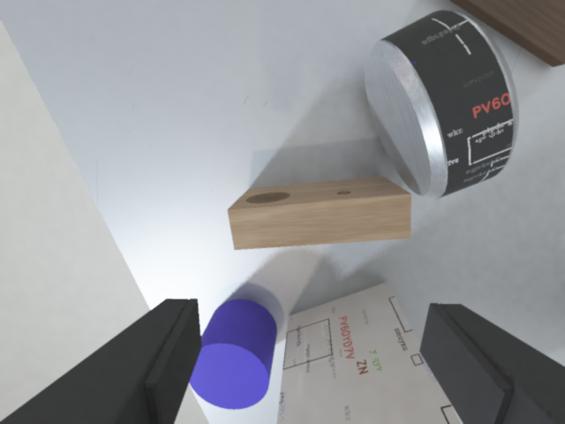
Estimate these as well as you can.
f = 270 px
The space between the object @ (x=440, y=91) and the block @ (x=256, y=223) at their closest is 0.6 centimeters.
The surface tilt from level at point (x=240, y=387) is 0 degrees.
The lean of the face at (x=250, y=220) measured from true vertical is 90 degrees.
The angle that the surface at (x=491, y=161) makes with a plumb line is 54 degrees.
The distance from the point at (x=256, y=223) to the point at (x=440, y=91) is 10.4 centimeters.
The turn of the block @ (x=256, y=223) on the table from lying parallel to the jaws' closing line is 8 degrees.
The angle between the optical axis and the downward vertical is 17 degrees.
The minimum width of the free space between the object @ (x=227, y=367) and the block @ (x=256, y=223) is 7.2 centimeters.
